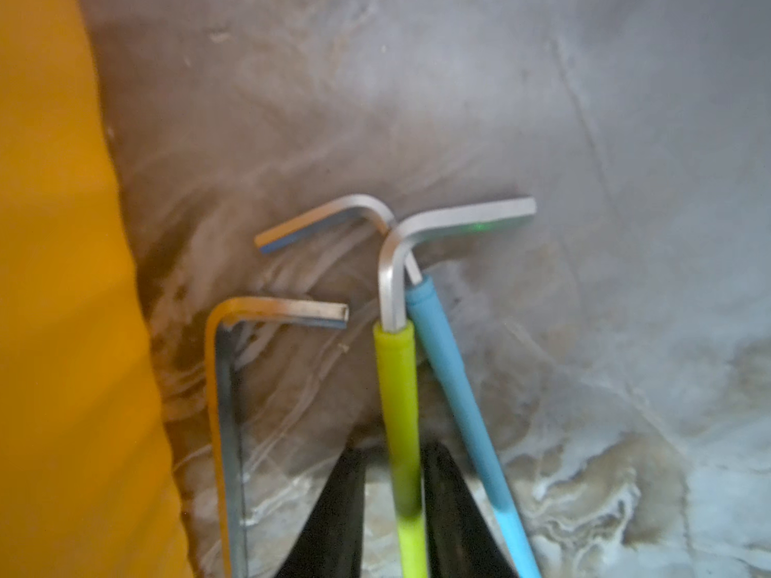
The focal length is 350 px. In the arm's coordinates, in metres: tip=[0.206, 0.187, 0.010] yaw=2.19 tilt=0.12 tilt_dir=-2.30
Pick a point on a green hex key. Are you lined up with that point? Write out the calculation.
Green hex key: at (399, 388)
Spot straight below the gripper: (399, 465)
Gap right in the image: about 0.000 m
Gap up in the image: about 0.032 m
Image right, in the arm's axes = (cos(yaw), sin(yaw)) = (cos(2.19), sin(2.19)) = (-0.580, 0.814)
Image up, in the arm's axes = (-sin(yaw), cos(yaw)) = (-0.814, -0.580)
Move = gap right * image right + gap up * image up = 0.000 * (-0.580, 0.814) + 0.032 * (-0.814, -0.580) = (-0.026, -0.019) m
Goal = tip + move = (0.206, 0.187) + (-0.026, -0.019) = (0.180, 0.168) m
Distance to move = sqrt((-0.026)^2 + (-0.019)^2) = 0.032 m
Lined up (within 0.02 m)? 0.032 >= 0.02, so no
